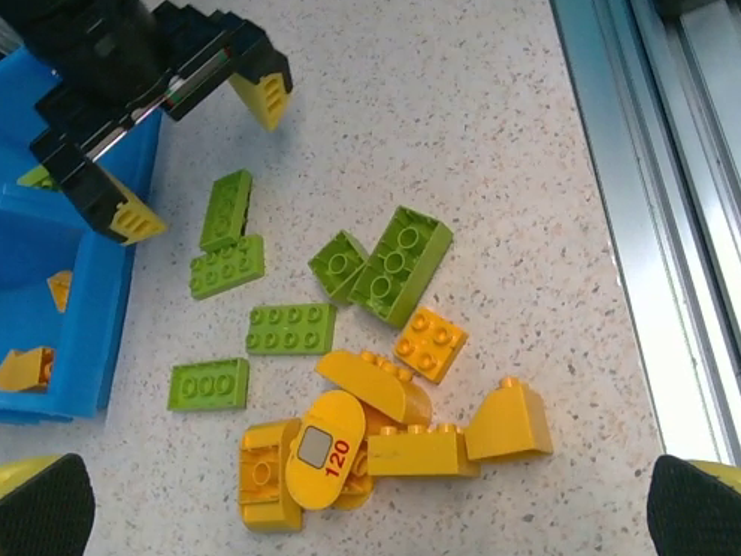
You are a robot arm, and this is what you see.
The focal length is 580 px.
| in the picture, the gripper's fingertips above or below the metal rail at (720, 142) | Below. |
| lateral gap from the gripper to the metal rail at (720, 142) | 17 cm right. |
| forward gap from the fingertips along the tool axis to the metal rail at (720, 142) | 22 cm. |
